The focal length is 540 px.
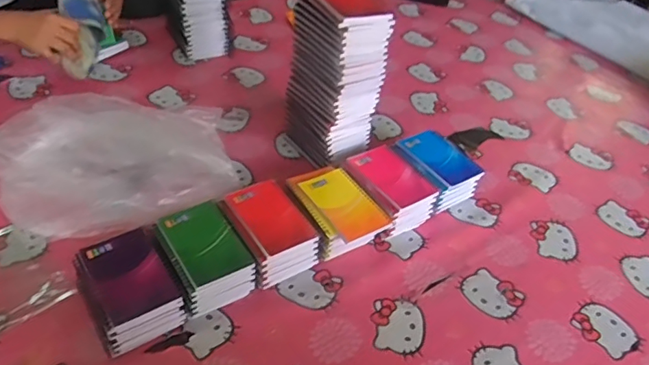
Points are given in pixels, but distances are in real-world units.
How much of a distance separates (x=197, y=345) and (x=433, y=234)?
393mm

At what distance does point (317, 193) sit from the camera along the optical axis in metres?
0.793

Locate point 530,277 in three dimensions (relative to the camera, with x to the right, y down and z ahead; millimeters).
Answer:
(307, 141, 798)

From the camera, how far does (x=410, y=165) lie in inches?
34.65

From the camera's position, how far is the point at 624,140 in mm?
1155

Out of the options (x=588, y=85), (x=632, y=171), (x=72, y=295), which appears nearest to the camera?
(x=72, y=295)

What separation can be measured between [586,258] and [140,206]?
2.249ft

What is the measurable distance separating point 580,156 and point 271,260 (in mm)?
699

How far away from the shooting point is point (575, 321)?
755 millimetres

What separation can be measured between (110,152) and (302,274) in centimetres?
34.0

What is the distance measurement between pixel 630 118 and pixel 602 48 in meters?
0.556

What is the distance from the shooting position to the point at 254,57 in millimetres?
1230

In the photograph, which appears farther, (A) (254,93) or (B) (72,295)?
(A) (254,93)

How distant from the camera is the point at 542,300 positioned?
77.3 centimetres

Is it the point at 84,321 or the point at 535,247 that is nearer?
the point at 84,321

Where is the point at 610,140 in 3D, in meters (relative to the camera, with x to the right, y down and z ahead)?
(0.607, -0.089, 1.136)

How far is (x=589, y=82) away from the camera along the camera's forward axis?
1344mm

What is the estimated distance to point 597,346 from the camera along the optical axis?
28.52 inches

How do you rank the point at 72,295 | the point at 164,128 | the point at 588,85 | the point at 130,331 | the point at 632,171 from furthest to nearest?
the point at 588,85 > the point at 632,171 > the point at 164,128 > the point at 72,295 > the point at 130,331

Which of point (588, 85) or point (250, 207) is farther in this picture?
point (588, 85)

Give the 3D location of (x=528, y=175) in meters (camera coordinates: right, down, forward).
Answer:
(0.380, -0.013, 0.997)

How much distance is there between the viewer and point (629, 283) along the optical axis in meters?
0.822

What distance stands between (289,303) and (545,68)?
37.37 inches
